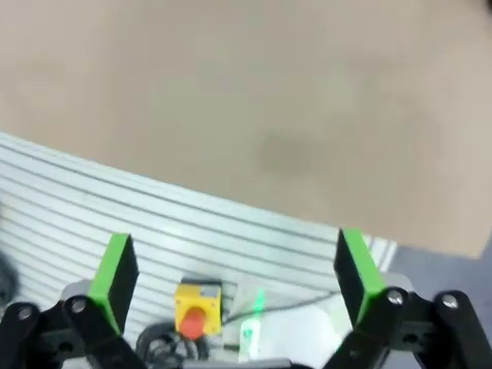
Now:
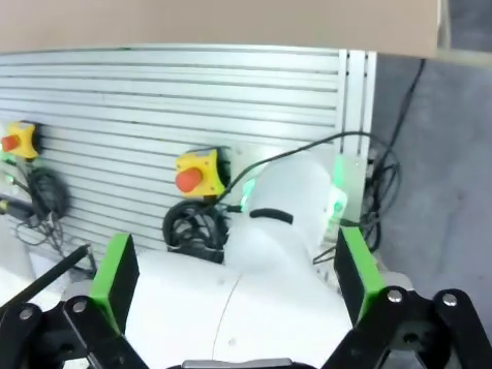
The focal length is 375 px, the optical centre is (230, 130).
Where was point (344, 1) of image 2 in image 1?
[423, 199]
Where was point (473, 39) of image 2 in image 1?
hidden
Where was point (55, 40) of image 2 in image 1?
[50, 142]
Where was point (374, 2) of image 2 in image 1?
[448, 204]
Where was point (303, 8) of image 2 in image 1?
[383, 200]
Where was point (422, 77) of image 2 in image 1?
hidden
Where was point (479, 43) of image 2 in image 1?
hidden
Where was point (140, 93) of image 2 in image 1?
[133, 206]
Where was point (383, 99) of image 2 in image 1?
hidden
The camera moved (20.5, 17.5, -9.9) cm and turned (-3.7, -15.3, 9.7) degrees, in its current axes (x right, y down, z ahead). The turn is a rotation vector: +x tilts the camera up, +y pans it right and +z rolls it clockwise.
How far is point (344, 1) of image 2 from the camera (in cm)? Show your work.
Same point in image 1: (423, 199)
Lens distortion: too large to triangulate
Estimated depth ≈ 44.1 cm
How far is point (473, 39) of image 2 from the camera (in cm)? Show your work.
Same point in image 1: hidden, so can't triangulate
Estimated depth ≈ 110.6 cm
